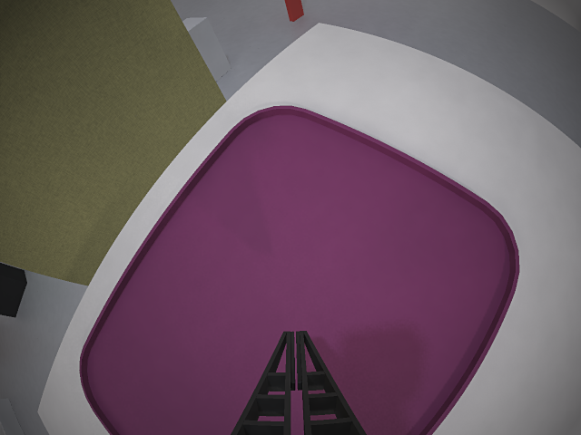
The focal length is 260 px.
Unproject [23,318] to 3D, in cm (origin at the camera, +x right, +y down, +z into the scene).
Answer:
(-209.6, 79.4, 109.5)

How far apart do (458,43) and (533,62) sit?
27.07 inches

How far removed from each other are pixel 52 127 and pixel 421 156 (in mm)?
561

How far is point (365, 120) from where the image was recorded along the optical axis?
0.18 m

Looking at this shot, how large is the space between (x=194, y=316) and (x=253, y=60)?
5.272 ft

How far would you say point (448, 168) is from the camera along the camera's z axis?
15.6 cm

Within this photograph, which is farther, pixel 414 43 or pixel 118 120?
pixel 414 43

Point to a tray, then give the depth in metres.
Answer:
(314, 265), 0.150 metres

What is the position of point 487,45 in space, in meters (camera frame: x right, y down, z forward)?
(1.374, -1.197, 1.113)

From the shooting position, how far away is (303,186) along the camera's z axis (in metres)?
0.17

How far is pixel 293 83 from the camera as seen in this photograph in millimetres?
212

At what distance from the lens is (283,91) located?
21.0 cm

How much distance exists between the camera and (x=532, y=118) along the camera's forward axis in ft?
0.50

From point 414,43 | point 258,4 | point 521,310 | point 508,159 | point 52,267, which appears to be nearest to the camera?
point 521,310

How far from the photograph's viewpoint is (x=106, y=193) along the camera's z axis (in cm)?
48.4

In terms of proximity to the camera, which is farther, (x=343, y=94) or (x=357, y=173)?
(x=343, y=94)

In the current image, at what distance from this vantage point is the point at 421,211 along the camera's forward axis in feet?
0.48
